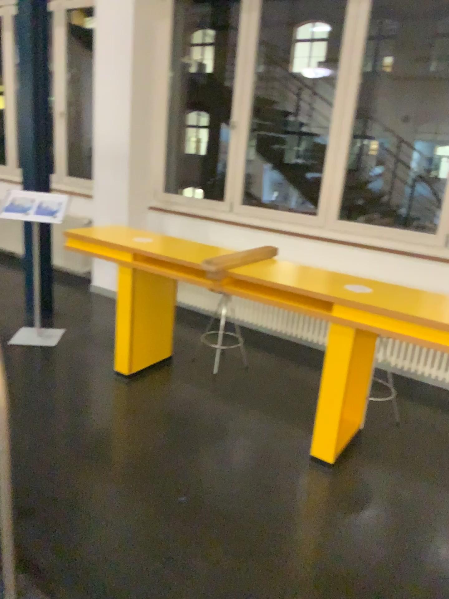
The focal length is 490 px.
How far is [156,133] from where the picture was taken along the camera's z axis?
454 centimetres

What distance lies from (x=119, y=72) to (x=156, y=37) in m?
0.47

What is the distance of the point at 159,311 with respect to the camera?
3.31 m

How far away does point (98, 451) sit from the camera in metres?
2.42

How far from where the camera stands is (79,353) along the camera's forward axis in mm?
3502

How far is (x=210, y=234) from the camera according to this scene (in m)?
4.43

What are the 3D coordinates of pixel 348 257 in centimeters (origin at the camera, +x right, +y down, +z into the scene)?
(96, -27, 375)

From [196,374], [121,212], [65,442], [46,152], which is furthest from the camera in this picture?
[121,212]

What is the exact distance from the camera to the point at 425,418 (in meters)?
3.06

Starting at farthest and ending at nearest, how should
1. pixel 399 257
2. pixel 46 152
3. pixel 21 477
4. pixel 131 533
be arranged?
pixel 46 152 > pixel 399 257 > pixel 21 477 > pixel 131 533

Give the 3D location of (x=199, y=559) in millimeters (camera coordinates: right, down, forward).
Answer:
(-93, 1001, 1839)

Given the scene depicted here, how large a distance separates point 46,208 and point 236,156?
168cm

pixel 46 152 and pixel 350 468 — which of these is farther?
pixel 46 152

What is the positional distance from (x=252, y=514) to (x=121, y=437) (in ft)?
2.70

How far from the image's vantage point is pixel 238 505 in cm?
214

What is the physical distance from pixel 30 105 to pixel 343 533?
11.6 ft

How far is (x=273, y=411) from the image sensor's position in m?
2.95

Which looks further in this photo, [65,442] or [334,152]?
[334,152]

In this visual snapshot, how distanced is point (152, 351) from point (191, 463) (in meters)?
1.08

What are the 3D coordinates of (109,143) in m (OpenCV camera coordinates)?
(-1.04, -1.37, 4.46)

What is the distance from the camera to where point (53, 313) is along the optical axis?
164 inches

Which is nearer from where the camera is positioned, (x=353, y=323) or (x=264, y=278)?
(x=353, y=323)

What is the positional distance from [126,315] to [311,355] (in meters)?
1.53
